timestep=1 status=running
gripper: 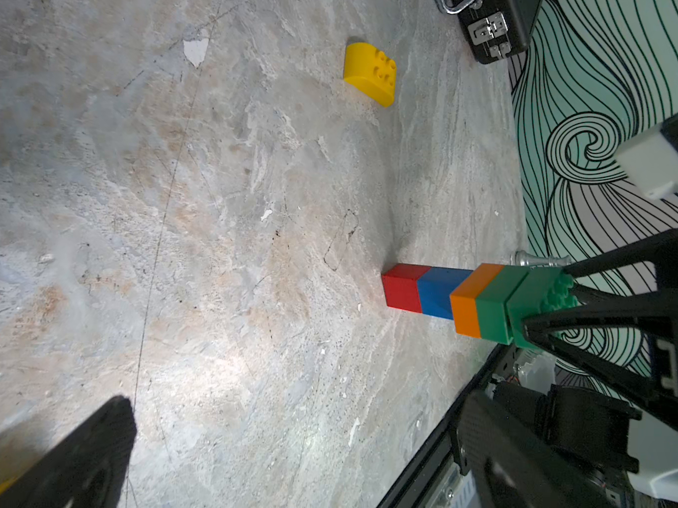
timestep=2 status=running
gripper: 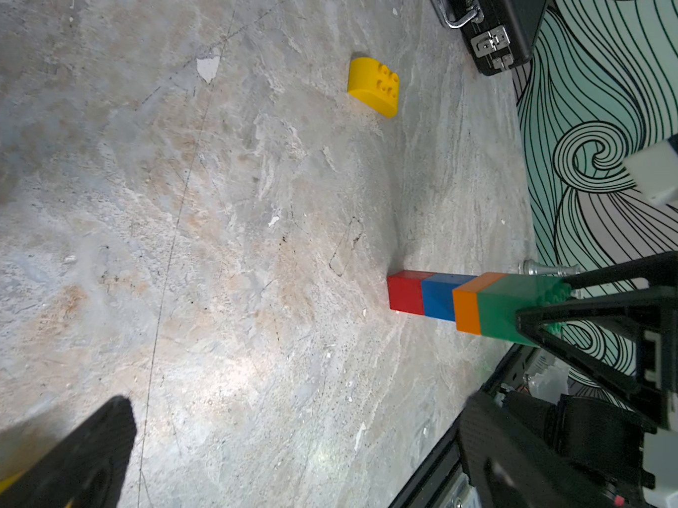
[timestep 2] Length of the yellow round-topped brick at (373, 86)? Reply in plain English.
Approximately 6 cm.
